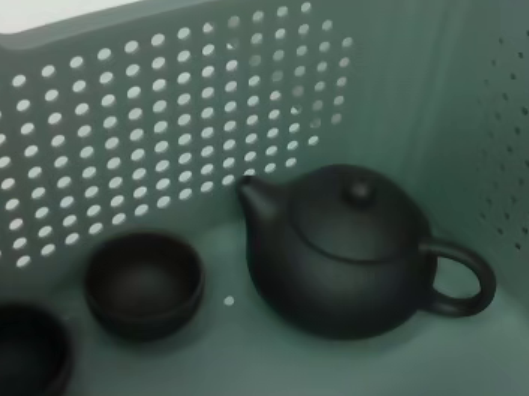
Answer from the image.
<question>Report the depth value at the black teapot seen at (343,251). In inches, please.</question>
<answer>14.4in</answer>
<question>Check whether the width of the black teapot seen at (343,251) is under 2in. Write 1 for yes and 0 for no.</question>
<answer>0</answer>
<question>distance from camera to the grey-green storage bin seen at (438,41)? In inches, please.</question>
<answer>14.9in</answer>
